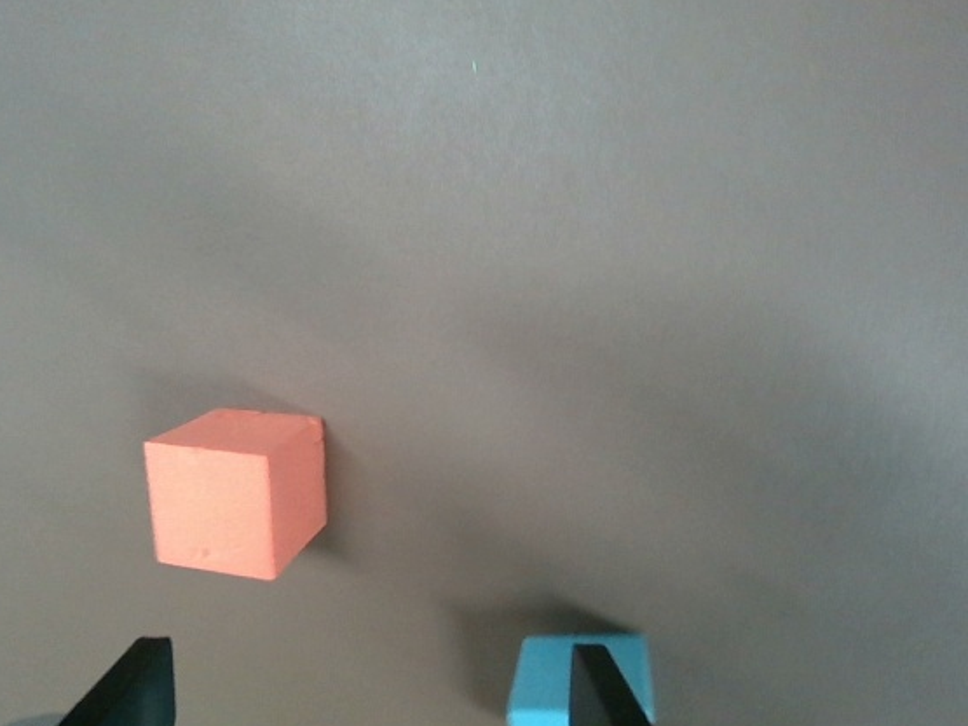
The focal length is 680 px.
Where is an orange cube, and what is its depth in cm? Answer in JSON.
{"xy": [236, 496], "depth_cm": 29.2}
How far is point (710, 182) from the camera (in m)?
0.267
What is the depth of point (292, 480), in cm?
31.1
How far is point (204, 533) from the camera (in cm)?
30.2
